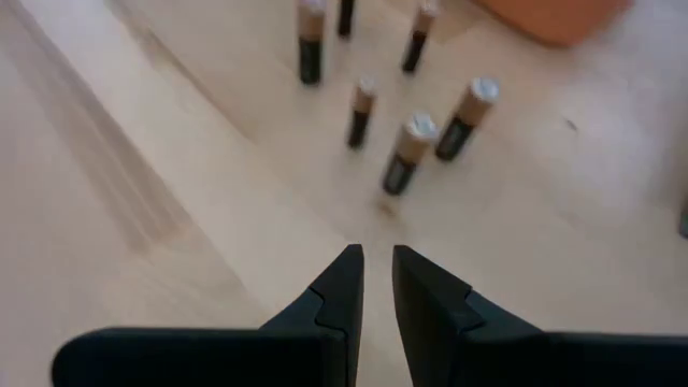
Operator: With depth held fixed, what translation aligns the gripper with the small copper-topped battery @ (x=363, y=92)? Answer in a sentence.
Robot: The horizontal and vertical correction to target the small copper-topped battery @ (x=363, y=92) is 0.003m left and 0.044m up.
Operator: From where this photo was taken, how far away is the small copper-topped battery @ (x=363, y=92)? Answer in a sentence.
Robot: From the viewpoint of this photo, the small copper-topped battery @ (x=363, y=92) is 0.148m away.
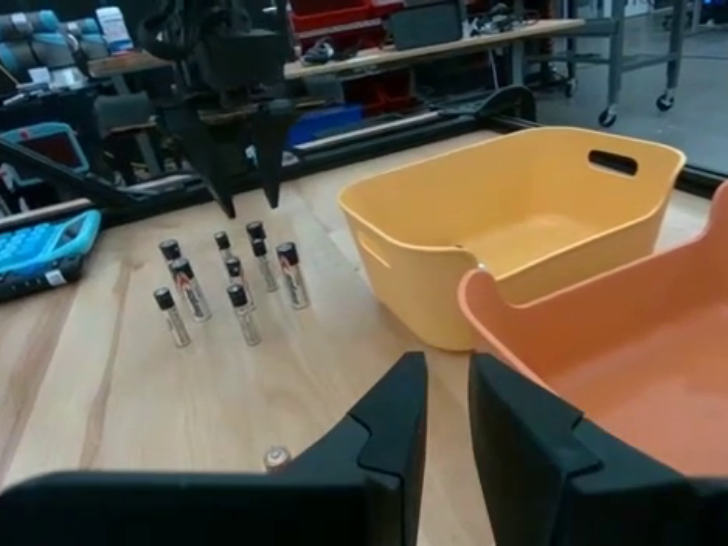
Operator: From where this photo was taken, how far away is the battery @ (x=187, y=284)? Answer in a sentence.
Robot: From the viewpoint of this photo, the battery @ (x=187, y=284) is 0.362m away.
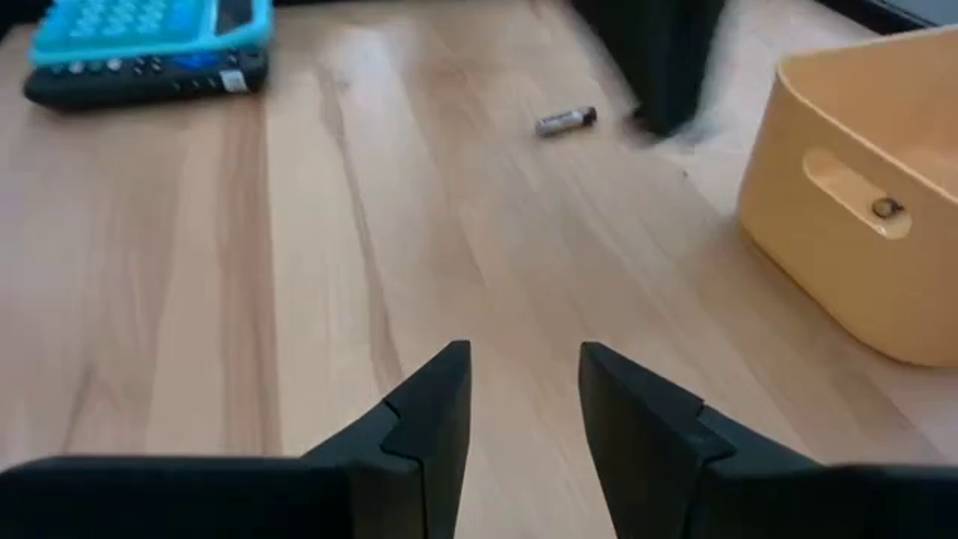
Operator: From where this photo was taken, how far away is the yellow bin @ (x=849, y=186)? Answer in a sentence.
Robot: From the viewpoint of this photo, the yellow bin is 0.279m away.
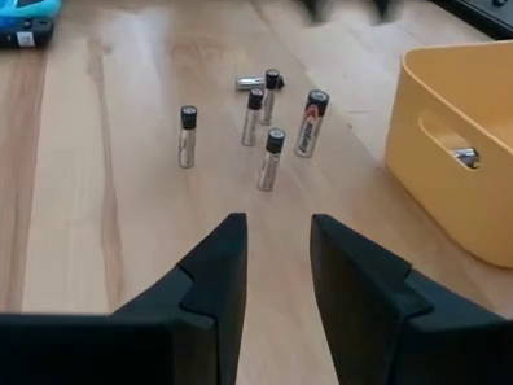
Operator: From where this photo was taken, how far away is the silver battery @ (x=273, y=134)? Answer in a sentence.
Robot: From the viewpoint of this photo, the silver battery @ (x=273, y=134) is 0.247m away.
